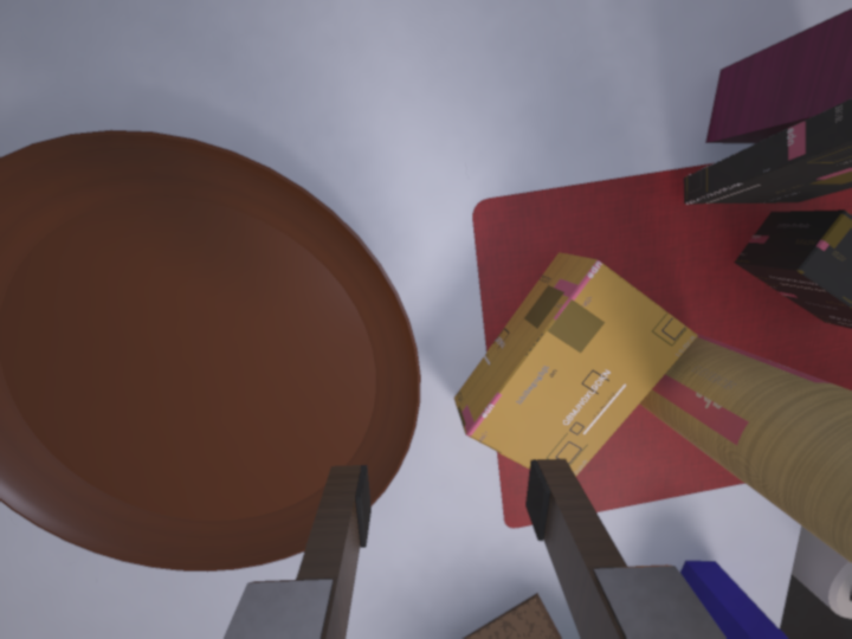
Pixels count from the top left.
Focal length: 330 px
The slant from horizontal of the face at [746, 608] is 90 degrees.
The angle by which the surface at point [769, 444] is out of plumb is 0 degrees.
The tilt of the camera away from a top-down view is 17 degrees.
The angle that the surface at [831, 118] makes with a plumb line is 0 degrees.
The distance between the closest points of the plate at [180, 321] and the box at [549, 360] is 2.2 cm.
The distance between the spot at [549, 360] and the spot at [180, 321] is 19.0 cm.
